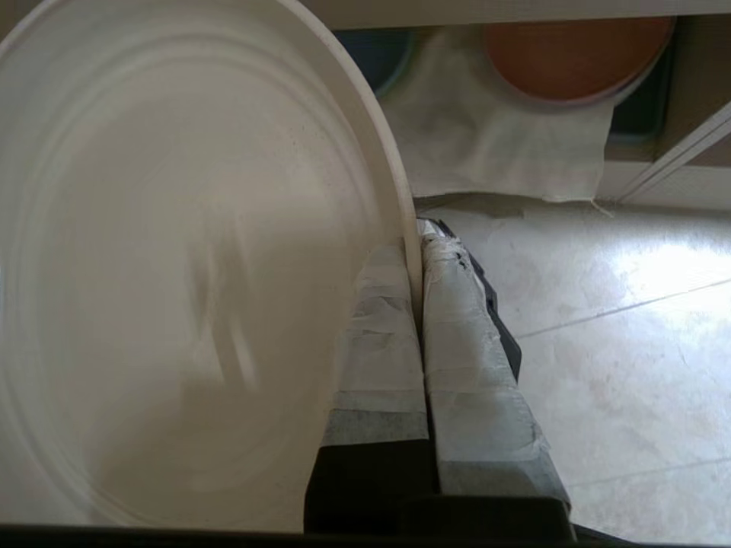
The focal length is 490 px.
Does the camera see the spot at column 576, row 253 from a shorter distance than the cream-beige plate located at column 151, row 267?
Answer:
No
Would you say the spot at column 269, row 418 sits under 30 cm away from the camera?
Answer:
Yes
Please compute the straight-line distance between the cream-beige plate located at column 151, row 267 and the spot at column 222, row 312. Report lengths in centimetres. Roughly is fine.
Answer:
It comes to 4 cm.
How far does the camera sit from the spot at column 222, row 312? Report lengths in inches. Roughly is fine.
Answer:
About 7 in from the camera.
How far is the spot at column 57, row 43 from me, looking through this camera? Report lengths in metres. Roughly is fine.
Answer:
Somewhere near 0.16 m.
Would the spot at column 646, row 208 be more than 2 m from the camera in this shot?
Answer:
No
